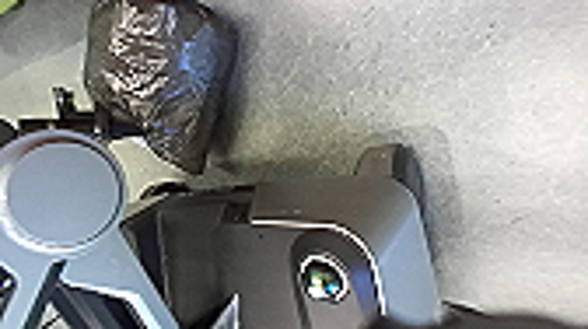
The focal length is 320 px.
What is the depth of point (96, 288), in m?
0.298
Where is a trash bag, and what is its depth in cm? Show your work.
Location: (162, 43)
Edges: (90, 58), (218, 94)
Apparent size = sqrt((218 - 90)**2 + (94 - 58)**2) = 133 px
Actual size ~ 22.8 cm
Depth = focal length * actual size / apparent size = 320 * 22.8 / 133 = 54.9 cm
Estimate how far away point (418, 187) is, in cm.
46.9
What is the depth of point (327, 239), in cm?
31.7
